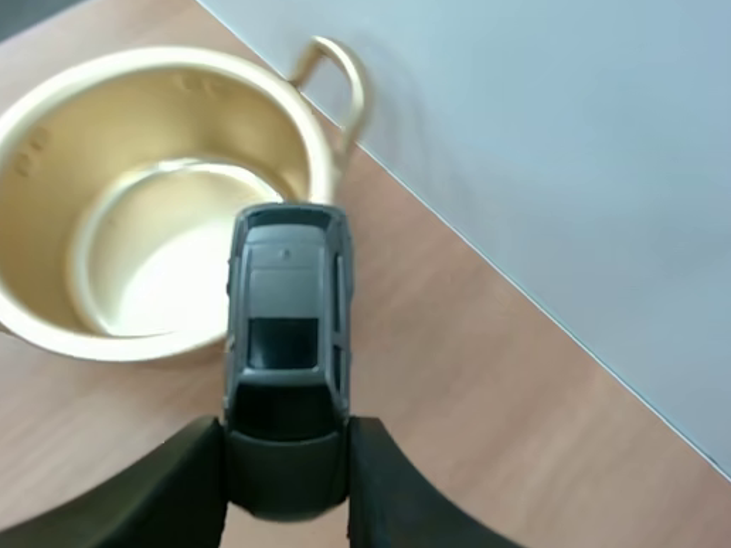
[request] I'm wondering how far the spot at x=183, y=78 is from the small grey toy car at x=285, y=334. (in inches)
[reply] 8.7 in
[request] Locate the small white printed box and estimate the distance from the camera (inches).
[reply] Not found
